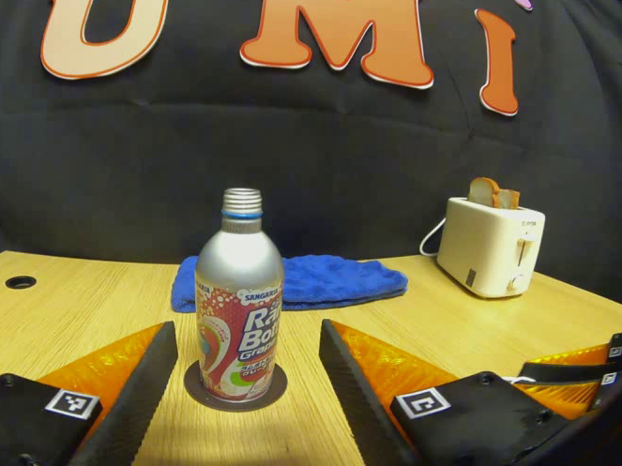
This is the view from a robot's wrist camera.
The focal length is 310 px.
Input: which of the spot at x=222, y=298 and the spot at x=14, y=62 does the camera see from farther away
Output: spot at x=14, y=62
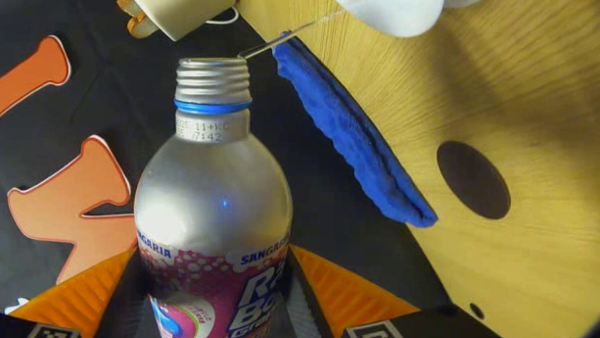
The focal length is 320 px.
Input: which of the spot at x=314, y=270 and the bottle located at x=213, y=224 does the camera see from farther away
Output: spot at x=314, y=270
